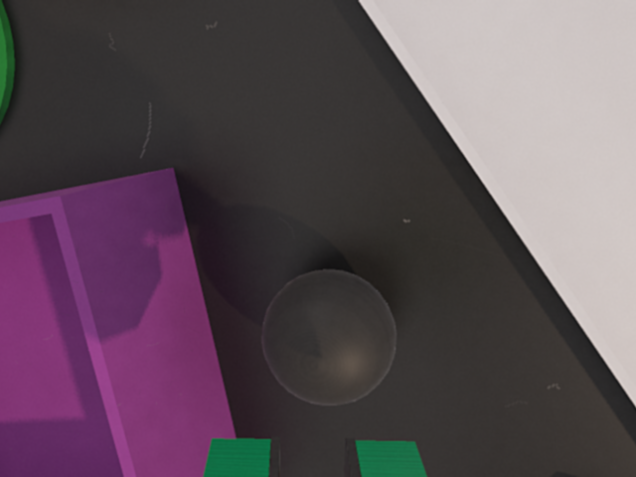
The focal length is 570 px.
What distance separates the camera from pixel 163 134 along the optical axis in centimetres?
20.2

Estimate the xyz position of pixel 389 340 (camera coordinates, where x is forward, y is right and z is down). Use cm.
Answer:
(17.1, 2.1, 3.0)

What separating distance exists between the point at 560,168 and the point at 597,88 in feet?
0.079

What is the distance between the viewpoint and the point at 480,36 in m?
0.171

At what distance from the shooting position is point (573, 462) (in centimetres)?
19.8

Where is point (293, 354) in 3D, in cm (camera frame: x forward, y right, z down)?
(16.4, -0.7, 3.4)

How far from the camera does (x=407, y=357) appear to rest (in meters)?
0.202

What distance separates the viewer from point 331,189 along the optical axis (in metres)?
0.194

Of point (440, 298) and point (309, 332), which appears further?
point (440, 298)

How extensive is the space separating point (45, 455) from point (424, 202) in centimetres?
19.8

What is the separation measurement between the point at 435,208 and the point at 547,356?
61 mm

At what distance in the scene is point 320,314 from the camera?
0.164m

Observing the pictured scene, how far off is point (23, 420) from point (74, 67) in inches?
6.07

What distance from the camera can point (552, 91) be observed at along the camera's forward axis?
0.171 meters

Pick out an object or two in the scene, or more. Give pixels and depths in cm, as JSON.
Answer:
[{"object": "bin", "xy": [17, 347], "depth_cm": 23.4}, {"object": "ball", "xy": [329, 337], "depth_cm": 16.2}]

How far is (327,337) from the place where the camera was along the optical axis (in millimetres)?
162

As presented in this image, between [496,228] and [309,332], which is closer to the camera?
[309,332]
